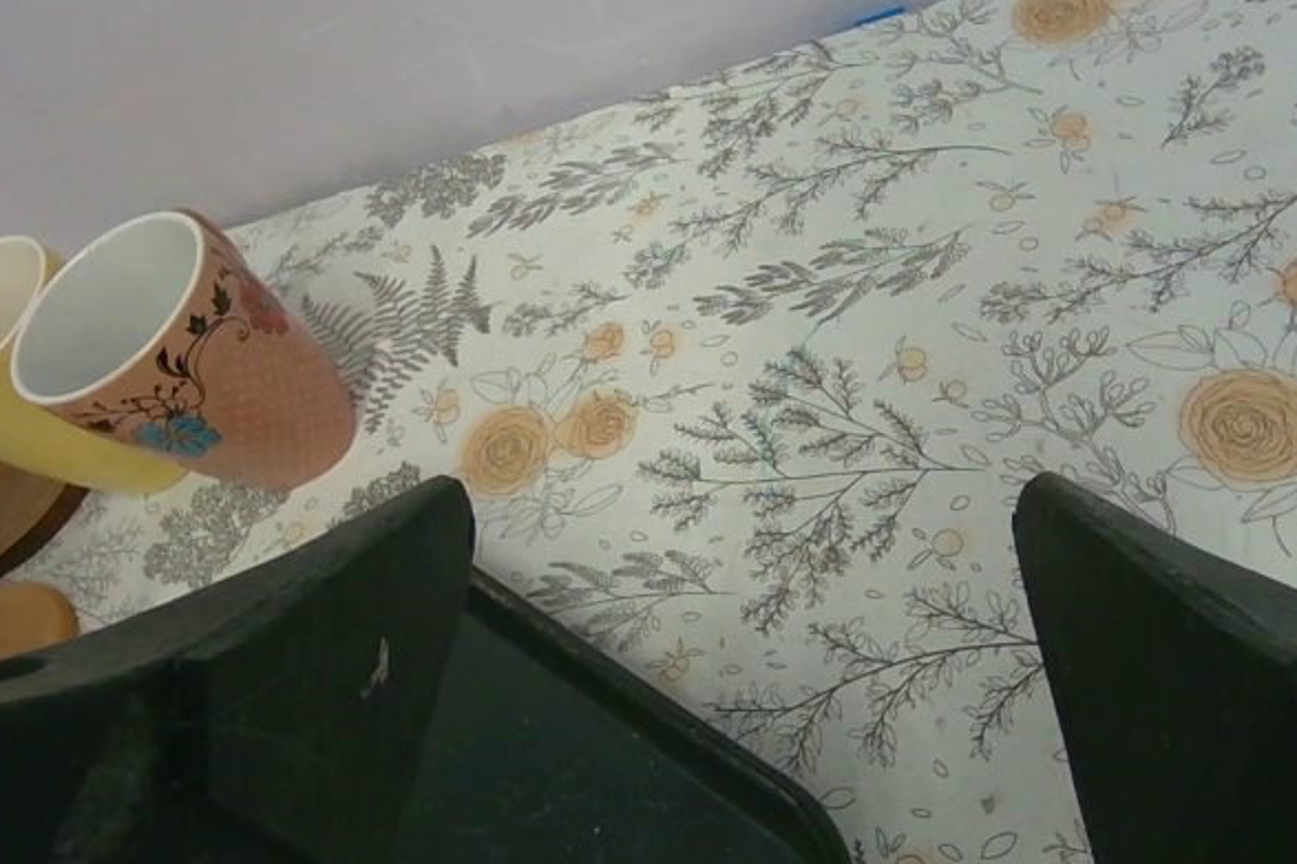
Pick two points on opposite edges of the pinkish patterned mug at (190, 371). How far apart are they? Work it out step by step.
Real span ~ 7.6 cm
Edges: (158, 452), (238, 253)
Apparent span = sqrt((238 - 158)**2 + (452 - 253)**2) = 214 px
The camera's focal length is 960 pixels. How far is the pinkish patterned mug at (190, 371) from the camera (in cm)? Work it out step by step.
Depth = focal length * real span / apparent span = 960 * 7.6 / 214 = 34.1 cm
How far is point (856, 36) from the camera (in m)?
0.43
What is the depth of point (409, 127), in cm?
47.4
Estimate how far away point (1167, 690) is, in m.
0.10
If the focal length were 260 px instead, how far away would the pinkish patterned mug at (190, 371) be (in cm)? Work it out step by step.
Depth = focal length * real span / apparent span = 260 * 7.6 / 214 = 9.2 cm
